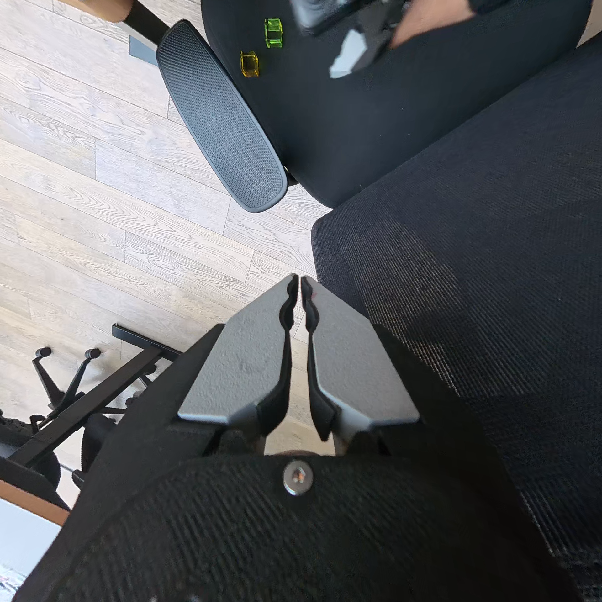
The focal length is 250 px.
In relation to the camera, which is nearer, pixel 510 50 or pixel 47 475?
pixel 510 50

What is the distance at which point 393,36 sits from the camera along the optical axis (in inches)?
9.92

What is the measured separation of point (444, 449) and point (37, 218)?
1.811 meters

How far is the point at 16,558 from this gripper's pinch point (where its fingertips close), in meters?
1.552

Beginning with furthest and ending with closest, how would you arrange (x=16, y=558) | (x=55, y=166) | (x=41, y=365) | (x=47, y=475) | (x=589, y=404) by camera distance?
(x=41, y=365), (x=47, y=475), (x=55, y=166), (x=16, y=558), (x=589, y=404)

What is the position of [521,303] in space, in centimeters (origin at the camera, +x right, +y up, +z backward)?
(11.7, -0.1, -13.4)

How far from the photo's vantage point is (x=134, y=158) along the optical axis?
1.020 m

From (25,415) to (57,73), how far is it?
8.094 ft

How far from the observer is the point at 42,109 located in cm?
101.1

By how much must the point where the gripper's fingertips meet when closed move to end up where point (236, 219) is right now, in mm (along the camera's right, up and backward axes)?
(-265, 321, -888)

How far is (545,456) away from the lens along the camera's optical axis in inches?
3.81

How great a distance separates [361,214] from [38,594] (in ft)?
0.999

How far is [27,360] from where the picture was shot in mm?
1724

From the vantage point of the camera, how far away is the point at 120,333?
1.395 metres

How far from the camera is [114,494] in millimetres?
51

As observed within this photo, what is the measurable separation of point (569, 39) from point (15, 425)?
2.321 meters

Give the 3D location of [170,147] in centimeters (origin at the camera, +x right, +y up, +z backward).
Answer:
(-50.6, 59.2, -97.5)

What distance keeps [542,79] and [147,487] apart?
487mm

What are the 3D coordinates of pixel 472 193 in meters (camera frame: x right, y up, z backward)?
(0.143, 0.089, -0.209)

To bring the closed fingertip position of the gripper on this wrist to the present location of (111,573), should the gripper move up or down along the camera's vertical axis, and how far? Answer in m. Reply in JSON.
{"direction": "down", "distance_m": 0.057}

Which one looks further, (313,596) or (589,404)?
(589,404)

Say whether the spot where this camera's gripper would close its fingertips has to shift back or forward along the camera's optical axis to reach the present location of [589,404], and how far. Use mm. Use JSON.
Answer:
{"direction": "back", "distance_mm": 53}

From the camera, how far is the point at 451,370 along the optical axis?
135mm

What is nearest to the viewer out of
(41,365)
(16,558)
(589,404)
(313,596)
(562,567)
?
(313,596)

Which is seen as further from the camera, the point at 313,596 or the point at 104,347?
the point at 104,347

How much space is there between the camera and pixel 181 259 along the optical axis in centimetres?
116.8

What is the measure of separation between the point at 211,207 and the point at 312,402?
1.115 meters
